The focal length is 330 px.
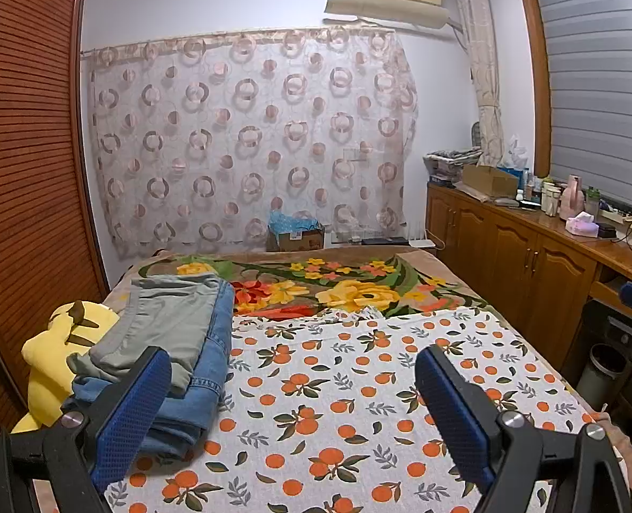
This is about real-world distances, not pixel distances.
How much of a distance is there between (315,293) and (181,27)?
1.88 meters

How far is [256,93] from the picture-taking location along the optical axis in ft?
6.12

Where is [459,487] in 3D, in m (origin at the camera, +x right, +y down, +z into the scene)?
(0.153, 0.232, 0.253)

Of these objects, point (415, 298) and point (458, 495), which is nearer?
point (458, 495)

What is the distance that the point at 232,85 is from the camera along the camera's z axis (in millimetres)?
1818

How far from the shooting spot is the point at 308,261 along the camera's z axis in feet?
4.82

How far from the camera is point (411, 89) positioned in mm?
1981

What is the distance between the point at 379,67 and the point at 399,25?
38.2 centimetres

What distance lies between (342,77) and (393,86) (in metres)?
0.34

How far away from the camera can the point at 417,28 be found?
5.999ft

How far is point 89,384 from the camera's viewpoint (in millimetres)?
255

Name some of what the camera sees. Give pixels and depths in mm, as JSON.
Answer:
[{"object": "orange-print sheet", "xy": [328, 466], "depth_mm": 294}, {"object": "cardboard box", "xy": [294, 238], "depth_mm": 1965}]

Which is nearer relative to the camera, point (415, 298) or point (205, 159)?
point (415, 298)

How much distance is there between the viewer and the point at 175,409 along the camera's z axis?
0.923 feet

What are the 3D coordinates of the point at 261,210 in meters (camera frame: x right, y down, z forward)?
(-0.349, -0.297, 2.115)

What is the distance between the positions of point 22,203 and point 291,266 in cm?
107.3

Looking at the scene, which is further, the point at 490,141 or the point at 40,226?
the point at 490,141

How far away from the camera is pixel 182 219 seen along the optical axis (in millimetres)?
2041
